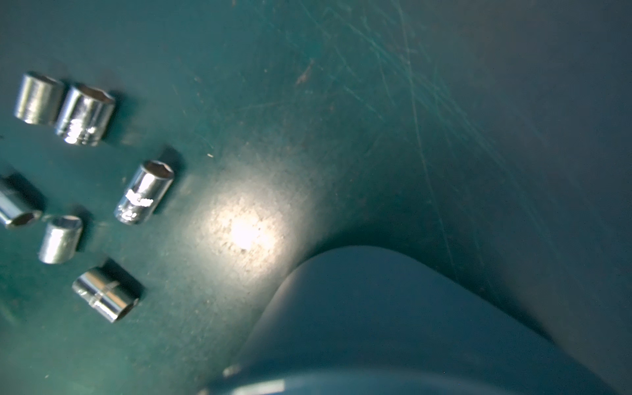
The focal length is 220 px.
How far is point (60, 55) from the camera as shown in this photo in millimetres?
95

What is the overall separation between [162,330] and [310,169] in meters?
0.106

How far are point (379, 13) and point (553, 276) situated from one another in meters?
0.112

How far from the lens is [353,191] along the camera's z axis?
0.089 m

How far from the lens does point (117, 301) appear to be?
104mm

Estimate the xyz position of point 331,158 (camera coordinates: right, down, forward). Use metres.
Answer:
(0.007, -0.013, 0.088)

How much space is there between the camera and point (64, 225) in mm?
99

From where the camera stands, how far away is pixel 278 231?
0.311ft

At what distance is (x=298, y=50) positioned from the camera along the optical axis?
83mm

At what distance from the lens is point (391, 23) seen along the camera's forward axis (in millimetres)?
78

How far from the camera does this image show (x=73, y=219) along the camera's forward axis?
10.3 centimetres

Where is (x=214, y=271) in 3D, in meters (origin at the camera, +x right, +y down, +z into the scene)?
(-0.046, 0.034, 0.102)

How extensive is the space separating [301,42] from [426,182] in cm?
6.8

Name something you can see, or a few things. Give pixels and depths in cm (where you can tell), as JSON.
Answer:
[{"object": "shiny chrome cylindrical socket", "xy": [15, 208]}, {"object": "translucent bluish plastic storage box", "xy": [376, 325], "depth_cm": 5.5}]

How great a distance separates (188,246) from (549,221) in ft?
0.480
